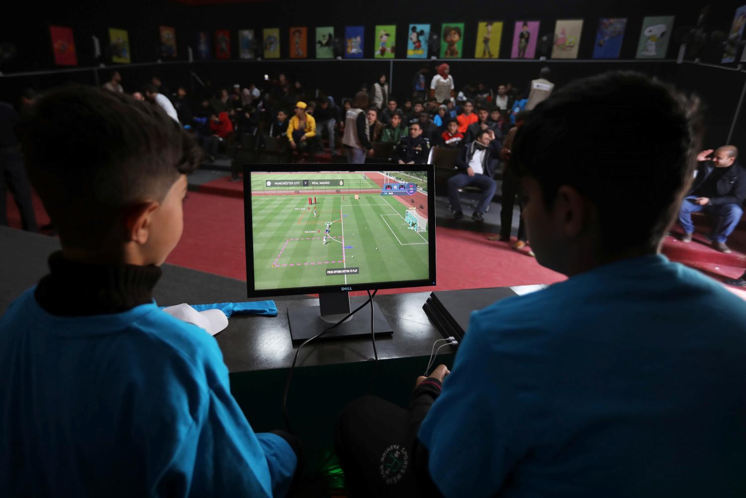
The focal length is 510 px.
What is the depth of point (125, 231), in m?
0.707
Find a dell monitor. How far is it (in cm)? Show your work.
Position in the image: (337, 237)
Edge pixels: (246, 246), (434, 227)
Span in pixels = √((434 − 246)² + (246 − 227)²) = 189 px
Real span ≈ 43.9 cm
Depth = focal length × real span / span in pixels = 510 × 43.9 / 189 = 118.5 cm
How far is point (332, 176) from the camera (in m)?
1.192
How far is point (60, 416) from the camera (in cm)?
66.6
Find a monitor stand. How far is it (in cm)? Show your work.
Position in the image: (333, 315)
Edge pixels: (288, 319), (385, 318)
Span in pixels = √((385 − 288)² + (319 − 318)²) = 97 px
Real span ≈ 23.4 cm
Depth = focal length × real span / span in pixels = 510 × 23.4 / 97 = 123.0 cm
